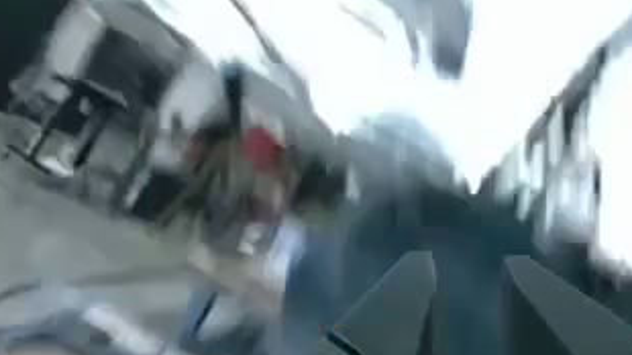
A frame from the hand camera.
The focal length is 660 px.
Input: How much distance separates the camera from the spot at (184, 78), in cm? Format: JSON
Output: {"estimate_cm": 456.2}
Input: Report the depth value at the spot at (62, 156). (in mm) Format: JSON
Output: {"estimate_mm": 4566}
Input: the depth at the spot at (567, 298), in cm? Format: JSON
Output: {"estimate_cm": 8.4}
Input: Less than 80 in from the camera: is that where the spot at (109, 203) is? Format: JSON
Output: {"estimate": false}
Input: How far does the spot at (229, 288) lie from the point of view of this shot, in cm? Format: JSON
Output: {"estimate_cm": 190.2}
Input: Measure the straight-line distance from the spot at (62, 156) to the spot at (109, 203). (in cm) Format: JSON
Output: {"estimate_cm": 41.4}
